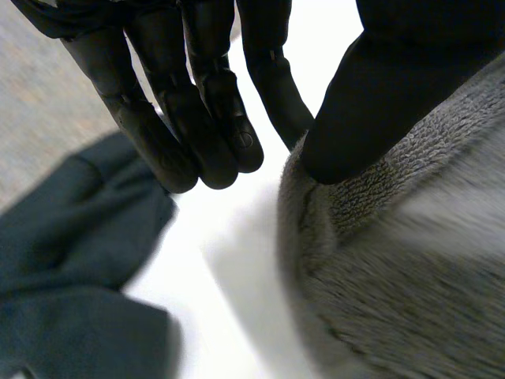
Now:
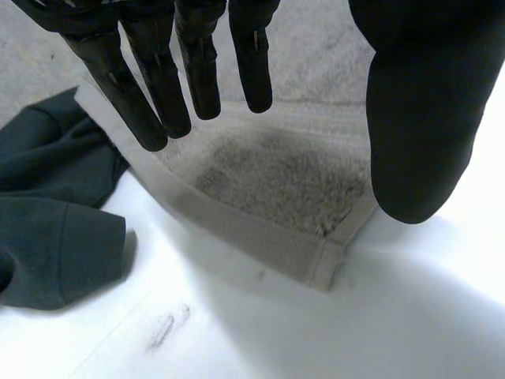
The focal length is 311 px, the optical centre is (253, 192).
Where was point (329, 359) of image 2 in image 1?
out of view
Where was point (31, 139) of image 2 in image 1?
[71, 194]
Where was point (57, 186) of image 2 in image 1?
[95, 252]
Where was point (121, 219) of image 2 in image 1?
[163, 319]
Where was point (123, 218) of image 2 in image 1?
[164, 312]
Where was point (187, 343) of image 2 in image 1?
out of view
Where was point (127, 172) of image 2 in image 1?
[171, 232]
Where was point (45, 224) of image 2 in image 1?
[74, 334]
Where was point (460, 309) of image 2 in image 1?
out of view
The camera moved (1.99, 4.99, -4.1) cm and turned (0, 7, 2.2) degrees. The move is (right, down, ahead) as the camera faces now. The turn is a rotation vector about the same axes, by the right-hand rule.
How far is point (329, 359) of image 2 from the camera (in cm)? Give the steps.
In image 1: out of view, so can't triangulate
Estimated depth ≈ 12.0 cm
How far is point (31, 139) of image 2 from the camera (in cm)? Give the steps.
In image 1: (71, 194)
Lens distortion: small
With the camera's turn undone = (71, 194) rotated by (0, -7, -2.2) degrees = (16, 203)
Shift in y = 203 − 139 = 64 px
Pixels from centre = 203 − 192 = 11 px
Depth = (focal length × move down − pixels from centre × move ahead) ÷ shift = (311 × 4.99 − 11 × (-4.1)) ÷ 64 = (1551.89 − (-45.1)) ÷ 64 = 1596.99 ÷ 64 = 25.0 cm
